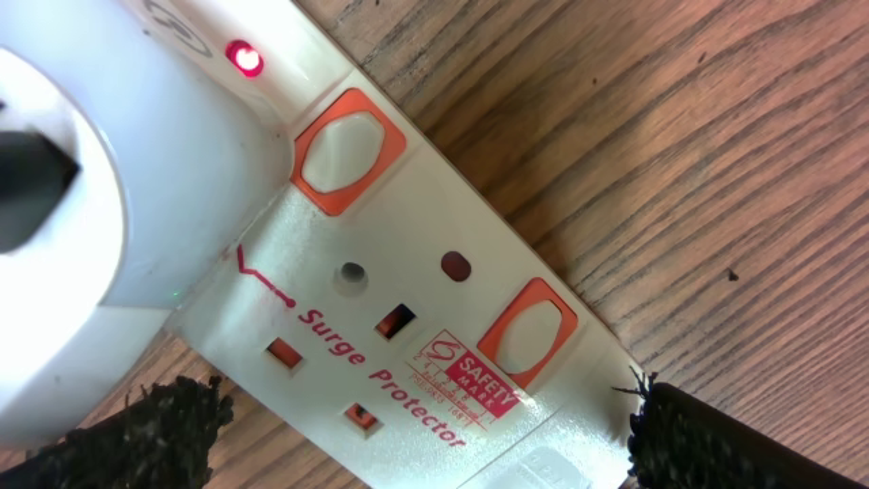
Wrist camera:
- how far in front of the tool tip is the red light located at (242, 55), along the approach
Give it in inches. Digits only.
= 0.4
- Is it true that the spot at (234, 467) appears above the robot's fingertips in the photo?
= no
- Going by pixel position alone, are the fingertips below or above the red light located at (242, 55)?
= below
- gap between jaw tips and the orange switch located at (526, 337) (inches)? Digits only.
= 1.0
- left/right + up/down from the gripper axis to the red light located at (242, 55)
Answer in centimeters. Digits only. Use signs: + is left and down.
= 3.2, -6.9
